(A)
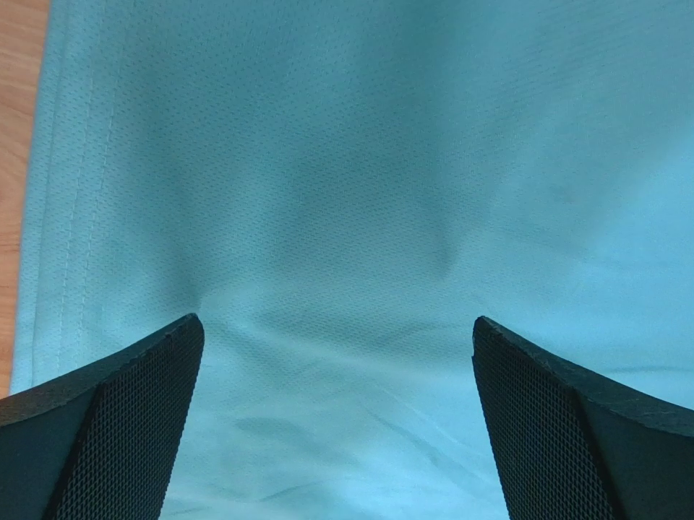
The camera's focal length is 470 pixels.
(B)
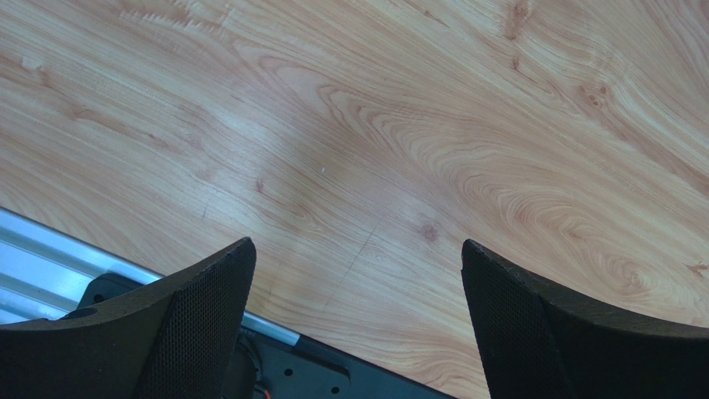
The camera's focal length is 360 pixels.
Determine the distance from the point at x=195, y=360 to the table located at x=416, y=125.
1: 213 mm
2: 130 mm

1

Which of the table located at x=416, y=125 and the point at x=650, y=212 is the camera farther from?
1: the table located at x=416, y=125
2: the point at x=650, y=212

2

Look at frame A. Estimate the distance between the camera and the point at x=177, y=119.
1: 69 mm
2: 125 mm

2

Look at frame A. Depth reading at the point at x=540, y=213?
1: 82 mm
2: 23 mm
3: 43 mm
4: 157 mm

4

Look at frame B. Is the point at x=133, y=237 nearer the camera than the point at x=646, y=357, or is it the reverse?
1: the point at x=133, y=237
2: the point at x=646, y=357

2

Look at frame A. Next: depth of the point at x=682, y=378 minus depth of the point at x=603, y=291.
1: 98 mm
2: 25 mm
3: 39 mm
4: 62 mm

3

